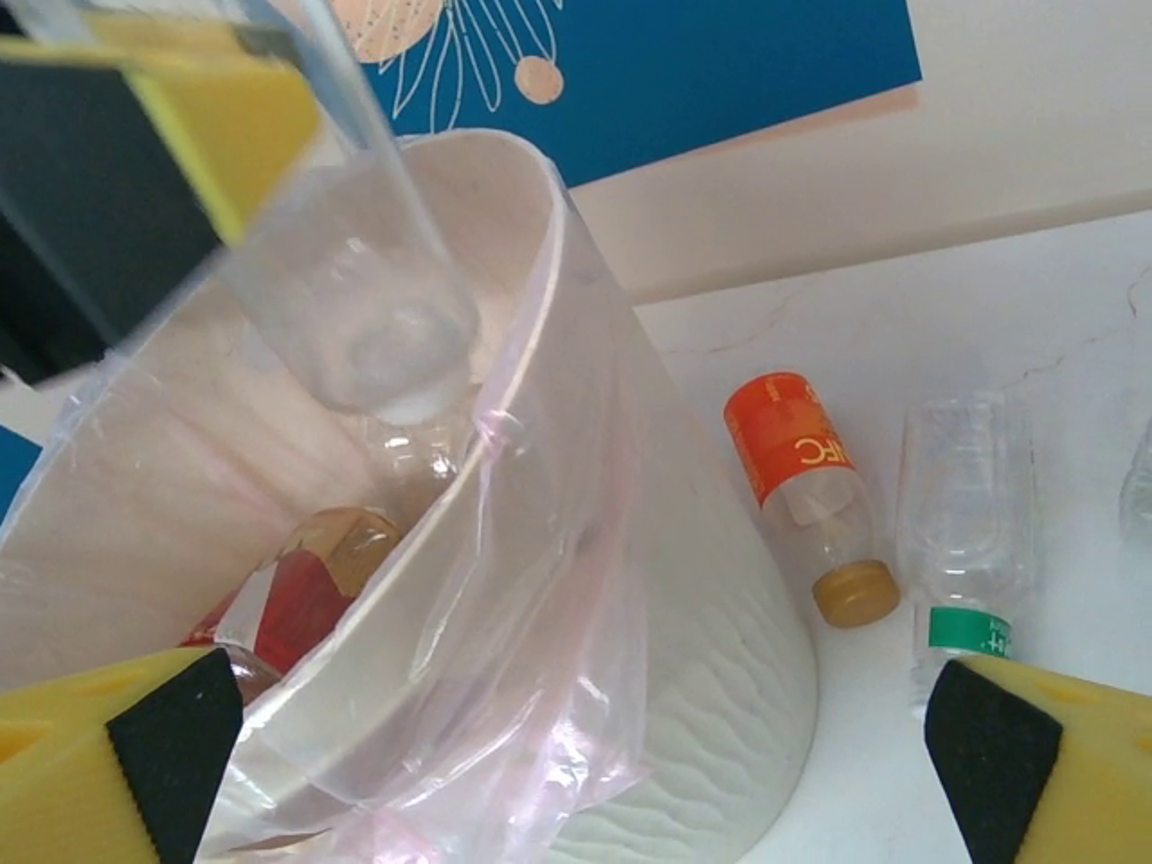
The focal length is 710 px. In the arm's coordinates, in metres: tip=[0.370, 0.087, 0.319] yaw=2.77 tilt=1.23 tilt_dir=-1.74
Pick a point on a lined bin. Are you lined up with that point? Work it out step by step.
Lined bin: at (684, 720)
Spot straight below the gripper: below the picture
Offset right in the picture ≈ -0.048 m
Offset up in the picture ≈ 0.050 m
Picture right, in the arm's axes = (cos(yaw), sin(yaw)) = (cos(2.77), sin(2.77)) = (-0.932, 0.363)
Picture up, in the arm's axes = (-sin(yaw), cos(yaw)) = (-0.363, -0.932)
Move = offset right × picture right + offset up × picture up = -0.048 × (-0.932, 0.363) + 0.050 × (-0.363, -0.932) = (0.027, -0.064) m
New position = tip + move = (0.370, 0.087) + (0.027, -0.064) = (0.397, 0.023) m
Length of the move = √(0.027² + (-0.064)²) = 0.069 m
Lined up (within 0.02 m)? 0.069 ≥ 0.02, so no
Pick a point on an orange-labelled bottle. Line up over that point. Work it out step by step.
Orange-labelled bottle: at (801, 486)
Spot straight below the gripper: below the picture
Offset right in the picture ≈ -0.004 m
Offset up in the picture ≈ 0.195 m
Picture right, in the arm's axes = (cos(yaw), sin(yaw)) = (cos(2.77), sin(2.77)) = (-0.932, 0.363)
Picture up, in the arm's axes = (-sin(yaw), cos(yaw)) = (-0.363, -0.932)
Move = offset right × picture right + offset up × picture up = -0.004 × (-0.932, 0.363) + 0.195 × (-0.363, -0.932) = (-0.067, -0.183) m
New position = tip + move = (0.370, 0.087) + (-0.067, -0.183) = (0.303, -0.096) m
Length of the move = √((-0.067)² + (-0.183)²) = 0.195 m
Already lined up (within 0.02 m)? 0.195 ≥ 0.02, so no
